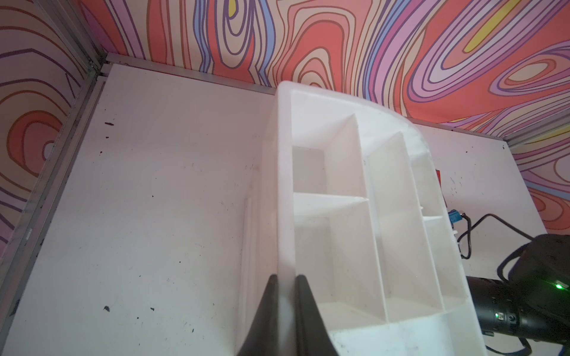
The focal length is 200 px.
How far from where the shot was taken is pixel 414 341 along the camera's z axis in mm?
156

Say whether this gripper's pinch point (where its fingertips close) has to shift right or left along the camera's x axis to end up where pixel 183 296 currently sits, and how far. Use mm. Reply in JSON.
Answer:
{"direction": "left", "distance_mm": 151}

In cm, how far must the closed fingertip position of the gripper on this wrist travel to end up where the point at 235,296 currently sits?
26.0

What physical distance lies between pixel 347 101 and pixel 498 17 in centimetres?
45.6

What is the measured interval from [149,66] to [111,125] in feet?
0.491

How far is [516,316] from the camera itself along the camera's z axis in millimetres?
237

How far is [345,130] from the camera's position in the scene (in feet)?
0.576

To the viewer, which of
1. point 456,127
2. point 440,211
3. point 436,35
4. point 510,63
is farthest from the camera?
point 456,127

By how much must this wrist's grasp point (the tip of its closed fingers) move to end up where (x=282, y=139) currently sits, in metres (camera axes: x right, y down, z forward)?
(-0.002, -0.070, 0.022)

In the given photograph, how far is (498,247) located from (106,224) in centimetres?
82.6

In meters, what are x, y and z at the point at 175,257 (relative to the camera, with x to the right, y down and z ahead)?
(-0.170, 0.119, 0.306)

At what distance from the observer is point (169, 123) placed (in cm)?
37.6

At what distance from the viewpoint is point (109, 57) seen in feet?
1.330

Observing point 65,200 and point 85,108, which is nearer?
point 65,200

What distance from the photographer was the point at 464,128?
64.6cm

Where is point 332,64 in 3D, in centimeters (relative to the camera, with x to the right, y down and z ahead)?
(10.5, -23.2, 44.7)

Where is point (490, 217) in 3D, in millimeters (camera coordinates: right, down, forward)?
(535, 105, 521)

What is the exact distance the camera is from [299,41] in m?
0.402

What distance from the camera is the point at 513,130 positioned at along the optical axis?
2.169 ft

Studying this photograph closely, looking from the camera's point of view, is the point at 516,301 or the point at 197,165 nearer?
the point at 516,301

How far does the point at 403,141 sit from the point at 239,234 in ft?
0.904

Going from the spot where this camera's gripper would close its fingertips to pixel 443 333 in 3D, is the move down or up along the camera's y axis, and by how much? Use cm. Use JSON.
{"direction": "down", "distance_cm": 7.4}

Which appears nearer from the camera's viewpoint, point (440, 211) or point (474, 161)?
point (440, 211)

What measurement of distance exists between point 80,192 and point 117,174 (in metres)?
0.050

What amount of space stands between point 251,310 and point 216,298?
0.188 meters

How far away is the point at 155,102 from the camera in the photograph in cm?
38.4

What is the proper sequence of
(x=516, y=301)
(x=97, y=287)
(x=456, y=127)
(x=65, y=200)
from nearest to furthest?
(x=516, y=301) → (x=97, y=287) → (x=65, y=200) → (x=456, y=127)
